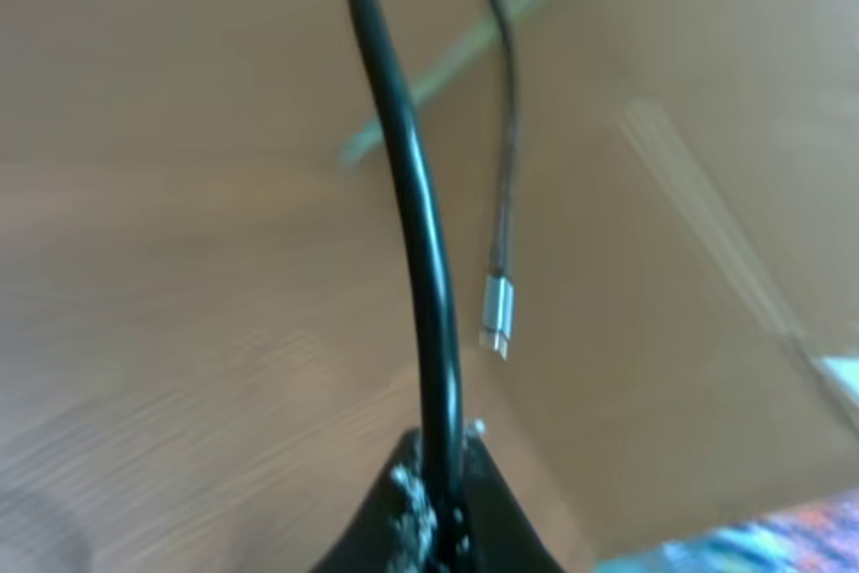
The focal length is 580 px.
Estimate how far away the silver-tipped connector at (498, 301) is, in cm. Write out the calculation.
Real span ≈ 13.1 cm
Edge pixels: (495, 349), (501, 275)
Span in the image = √((501 - 495)² + (349 - 275)²) = 74 px
Distance from the camera = focal length · real span / span in the image = 580 · 13.1 / 74 = 102.7 cm
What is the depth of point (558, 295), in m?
0.93
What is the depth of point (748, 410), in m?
0.82
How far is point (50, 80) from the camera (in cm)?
49.9
